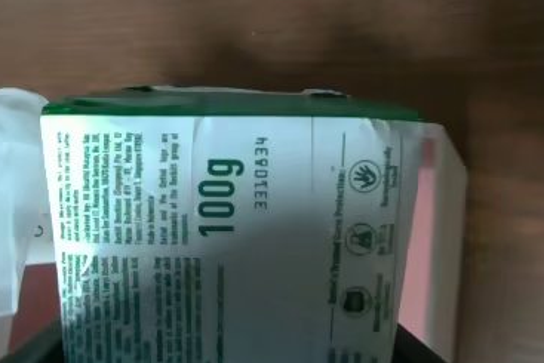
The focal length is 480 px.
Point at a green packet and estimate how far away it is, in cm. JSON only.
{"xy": [233, 194], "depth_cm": 6.6}
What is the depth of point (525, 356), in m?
0.19
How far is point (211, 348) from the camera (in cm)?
7.0
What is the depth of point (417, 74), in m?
0.23
